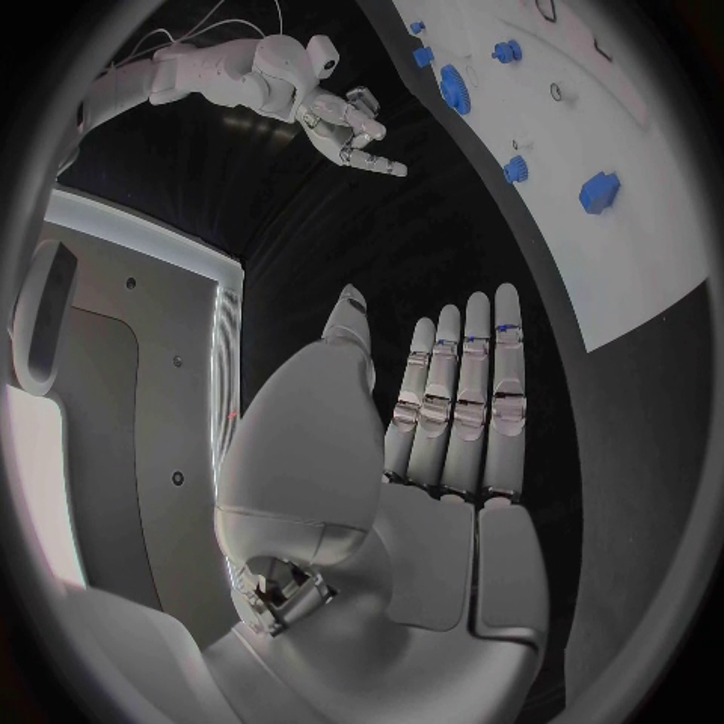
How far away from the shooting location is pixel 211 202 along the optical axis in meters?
1.07

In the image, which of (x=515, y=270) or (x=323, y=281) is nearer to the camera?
(x=515, y=270)

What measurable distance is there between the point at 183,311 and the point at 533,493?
2020 mm

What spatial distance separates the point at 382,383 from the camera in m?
0.65

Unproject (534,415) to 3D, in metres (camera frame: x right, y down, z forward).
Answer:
(0.399, 0.098, 0.379)

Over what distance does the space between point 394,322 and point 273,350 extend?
2.530ft

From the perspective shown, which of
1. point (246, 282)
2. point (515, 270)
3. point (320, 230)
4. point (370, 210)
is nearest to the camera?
point (515, 270)

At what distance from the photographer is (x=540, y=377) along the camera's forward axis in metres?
0.38

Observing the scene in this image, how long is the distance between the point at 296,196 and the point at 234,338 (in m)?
0.99

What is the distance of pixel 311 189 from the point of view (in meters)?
1.08

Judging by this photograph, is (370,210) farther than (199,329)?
No

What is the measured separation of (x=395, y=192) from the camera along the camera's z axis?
0.69m

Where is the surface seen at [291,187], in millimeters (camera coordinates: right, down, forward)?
(-528, -1013, 1210)

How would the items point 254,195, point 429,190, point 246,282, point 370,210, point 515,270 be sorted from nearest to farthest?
point 515,270, point 429,190, point 370,210, point 254,195, point 246,282

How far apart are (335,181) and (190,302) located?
4.208 feet

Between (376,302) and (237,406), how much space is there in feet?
4.24

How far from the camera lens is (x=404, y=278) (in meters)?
0.64

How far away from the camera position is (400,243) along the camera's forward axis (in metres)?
0.66

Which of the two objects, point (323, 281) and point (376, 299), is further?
point (323, 281)

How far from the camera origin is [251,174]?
102.7cm

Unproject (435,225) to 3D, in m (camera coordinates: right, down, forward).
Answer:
(0.226, -0.359, 0.585)

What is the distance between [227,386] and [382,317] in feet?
4.34

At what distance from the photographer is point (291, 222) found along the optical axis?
1159 millimetres
